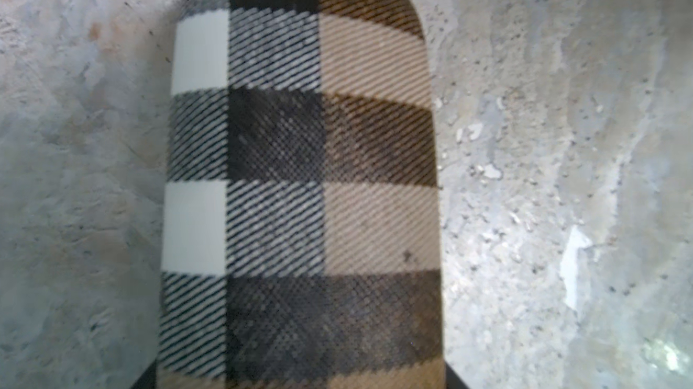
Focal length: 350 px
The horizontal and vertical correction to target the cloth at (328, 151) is 0.6 cm to the right and 5.9 cm up.
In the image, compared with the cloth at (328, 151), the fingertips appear lower.
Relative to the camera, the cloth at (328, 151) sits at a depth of 6.9 cm.
